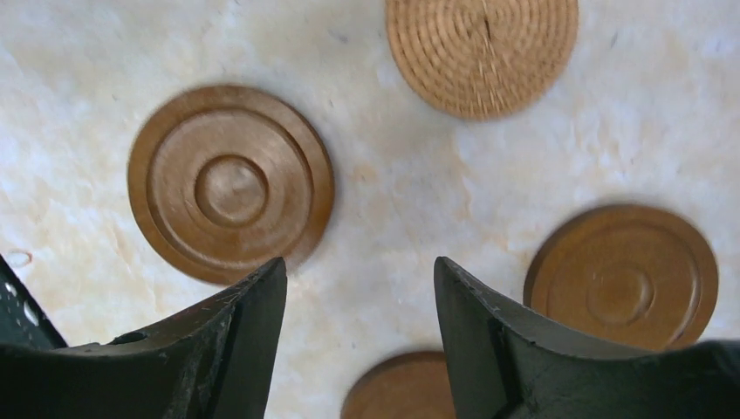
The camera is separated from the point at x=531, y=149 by 0.209 metres.
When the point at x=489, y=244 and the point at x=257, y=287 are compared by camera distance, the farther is the point at x=489, y=244.
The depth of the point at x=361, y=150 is 0.208 metres.
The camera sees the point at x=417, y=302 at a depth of 0.227 metres.
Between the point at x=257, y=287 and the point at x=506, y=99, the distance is 0.160 metres.
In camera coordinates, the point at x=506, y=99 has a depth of 0.198 metres.
